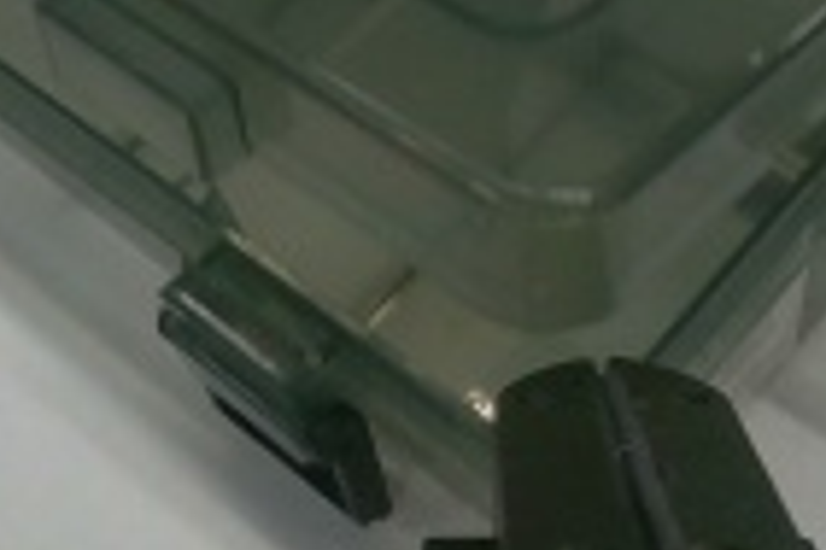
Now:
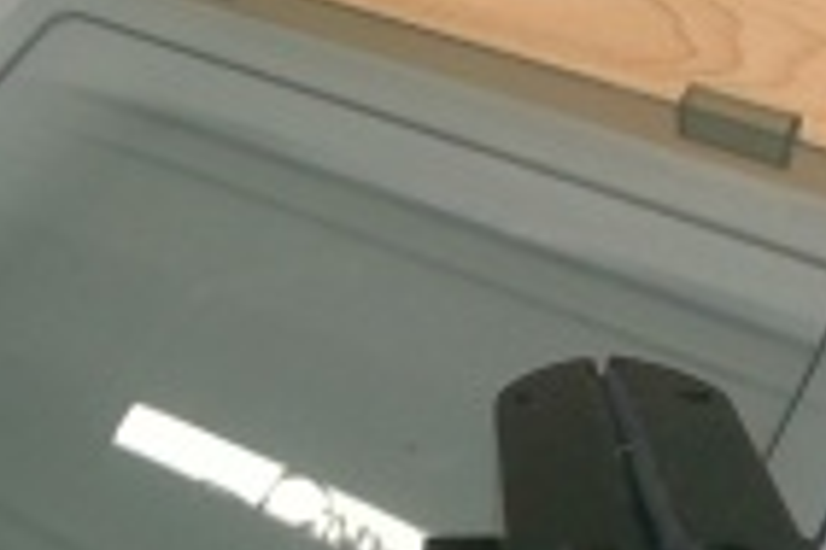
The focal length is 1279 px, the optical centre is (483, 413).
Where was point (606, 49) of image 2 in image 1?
out of view
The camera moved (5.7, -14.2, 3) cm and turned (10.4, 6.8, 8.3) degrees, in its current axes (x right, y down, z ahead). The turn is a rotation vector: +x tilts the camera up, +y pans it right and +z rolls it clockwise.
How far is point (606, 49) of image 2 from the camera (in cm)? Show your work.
Same point in image 1: out of view, so can't triangulate
Estimated depth ≈ 31.8 cm
